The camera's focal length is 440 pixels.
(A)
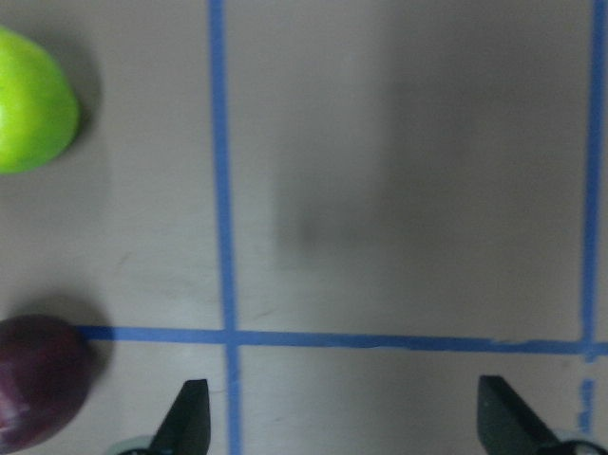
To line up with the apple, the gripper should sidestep left.
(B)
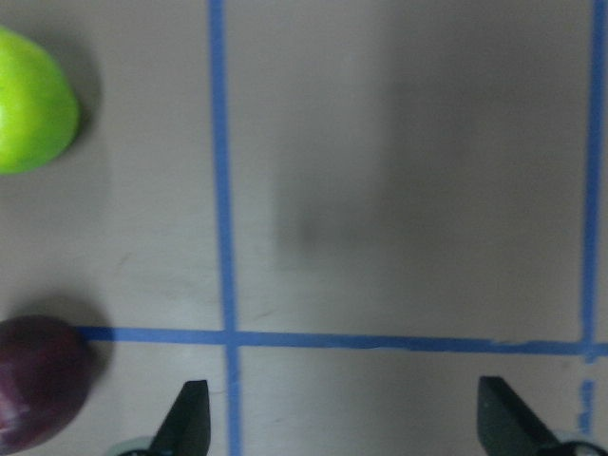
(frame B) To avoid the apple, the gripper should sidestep right.
